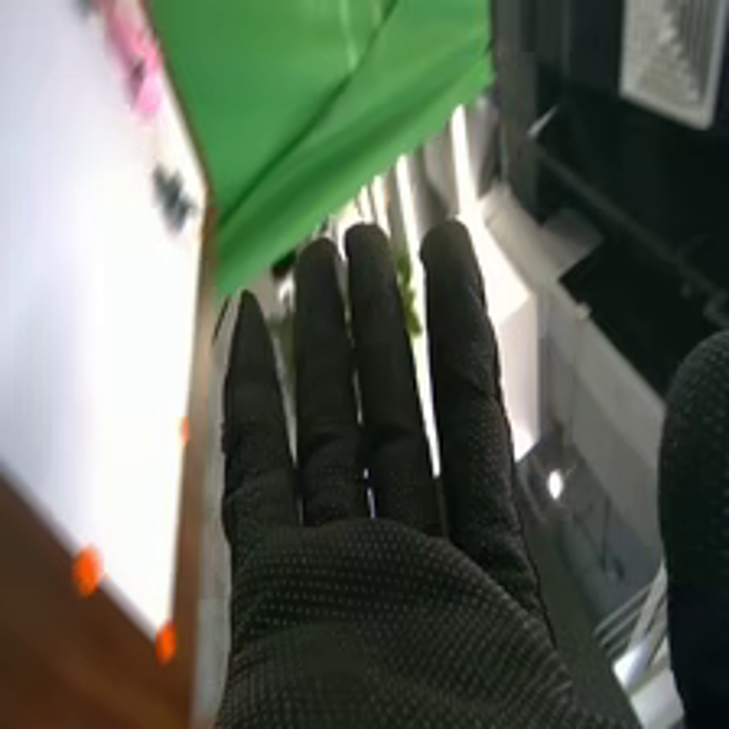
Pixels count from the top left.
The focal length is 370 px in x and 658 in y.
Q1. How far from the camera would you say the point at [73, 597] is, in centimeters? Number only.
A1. 17.2

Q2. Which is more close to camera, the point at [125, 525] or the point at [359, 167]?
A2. point at [125, 525]

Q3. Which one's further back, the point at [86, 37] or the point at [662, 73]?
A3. point at [662, 73]

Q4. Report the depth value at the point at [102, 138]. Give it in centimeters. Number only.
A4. 28.0

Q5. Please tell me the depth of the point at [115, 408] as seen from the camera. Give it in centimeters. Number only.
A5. 22.6

